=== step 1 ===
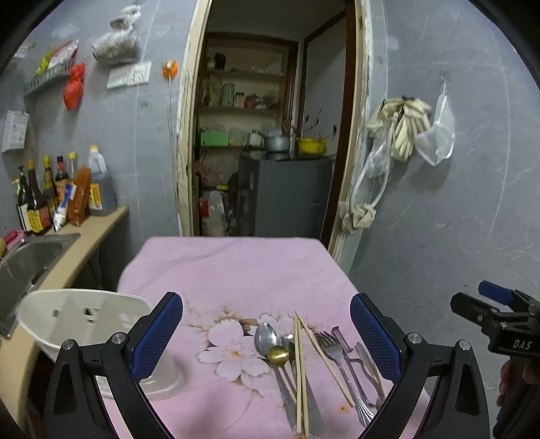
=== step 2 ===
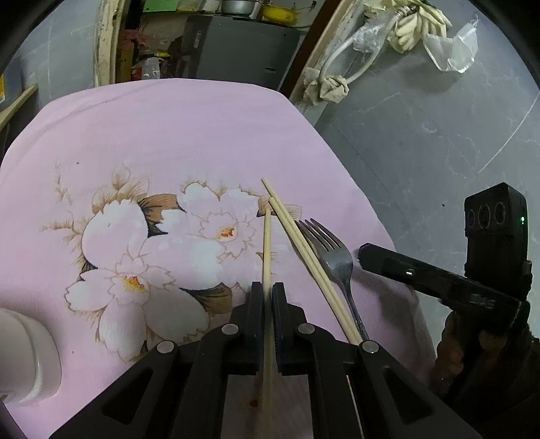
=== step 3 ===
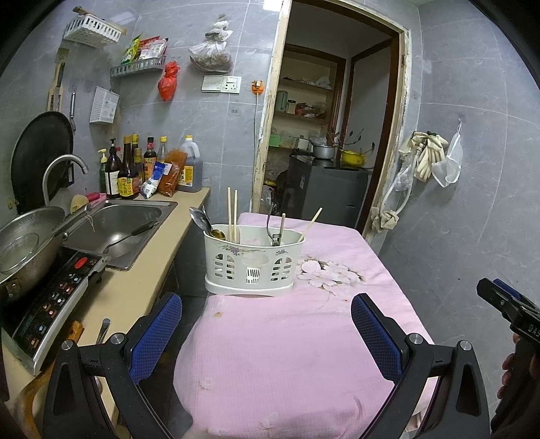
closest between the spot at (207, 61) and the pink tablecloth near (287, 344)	the pink tablecloth near (287, 344)
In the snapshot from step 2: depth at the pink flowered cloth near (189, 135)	182 millimetres
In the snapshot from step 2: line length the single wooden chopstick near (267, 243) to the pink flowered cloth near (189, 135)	135 millimetres
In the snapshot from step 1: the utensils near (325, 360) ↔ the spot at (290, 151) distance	1368 millimetres
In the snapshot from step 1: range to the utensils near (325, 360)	236 millimetres
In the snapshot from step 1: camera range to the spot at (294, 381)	213 millimetres
